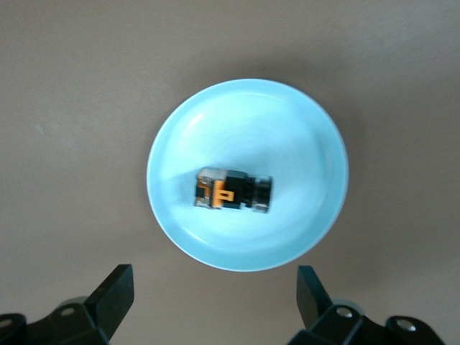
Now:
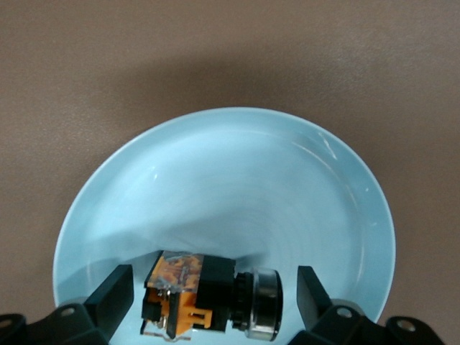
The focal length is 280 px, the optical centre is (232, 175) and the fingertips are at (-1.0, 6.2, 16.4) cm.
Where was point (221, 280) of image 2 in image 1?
[238, 177]
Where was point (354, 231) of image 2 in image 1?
[322, 157]
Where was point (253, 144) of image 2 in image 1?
[257, 102]
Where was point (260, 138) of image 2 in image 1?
[262, 98]
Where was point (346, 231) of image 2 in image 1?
[317, 157]
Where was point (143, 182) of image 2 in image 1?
[193, 126]
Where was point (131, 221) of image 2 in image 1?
[186, 149]
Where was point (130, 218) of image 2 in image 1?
[186, 147]
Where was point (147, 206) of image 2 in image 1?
[196, 140]
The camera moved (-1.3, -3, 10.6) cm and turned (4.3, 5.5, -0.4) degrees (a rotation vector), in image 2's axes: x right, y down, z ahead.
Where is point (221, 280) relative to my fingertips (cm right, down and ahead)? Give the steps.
Same point in image 1: (238, 177)
Lens distortion: small
Without the rotation = (238, 177) rotated by (-4.3, -5.5, 0.4) degrees = (211, 198)
Disparity in y = 198 − 280 = -82 px
Pixels from centre = 198 − 175 = 23 px
Depth = (focal length × move down − pixels from centre × move ahead) ÷ disparity = (280 × (-3) − 23 × 10.6) ÷ (-82) = (-840 − 243.8) ÷ (-82) = -1083.8 ÷ (-82) = 13.2 cm
Right of the camera = (x − centre x) × depth ÷ focal length = (221 − 232) × 13.2 ÷ 280 = -0.5 cm
Down from the camera = (y − centre y) × depth ÷ focal length = (280 − 175) × 13.2 ÷ 280 = 5.0 cm
Offset = (right, down, depth) − fingertips = (-0.5, 5.0, 13.2) − (-1.0, 6.2, 16.4) = (0.5, -1.2, -3.2) cm
Between the fingers? maybe
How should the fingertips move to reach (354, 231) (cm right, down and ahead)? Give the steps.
Same point in image 1: (322, 157)
Lens distortion: small
Without the rotation = (322, 157) rotated by (-4.3, -5.5, 0.4) degrees = (293, 179)
Disparity in x = 293 − 354 = -61 px
Pixels from centre = 293 − 232 = 61 px
Depth = (focal length × move right − pixels from centre × move ahead) ÷ disparity = (280 × (-1.3) − 61 × 10.6) ÷ (-61) = (-364 − 646.6) ÷ (-61) = -1010.6 ÷ (-61) = 16.6 cm
Right of the camera = (x − centre x) × depth ÷ focal length = (354 − 232) × 16.6 ÷ 280 = 7.2 cm
Down from the camera = (y − centre y) × depth ÷ focal length = (231 − 175) × 16.6 ÷ 280 = 3.3 cm
Offset = (right, down, depth) − fingertips = (7.2, 3.3, 16.6) − (-1.0, 6.2, 16.4) = (8.2, -2.9, 0.2) cm
Between the fingers? no
